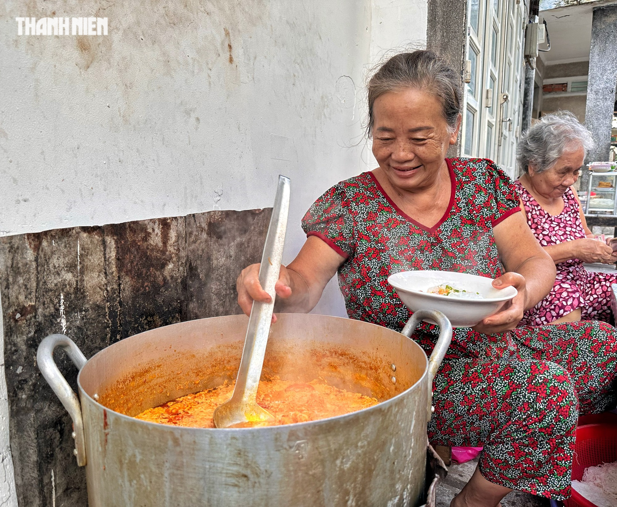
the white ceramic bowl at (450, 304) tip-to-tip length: 0.202 metres.
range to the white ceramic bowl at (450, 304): 0.979 metres.
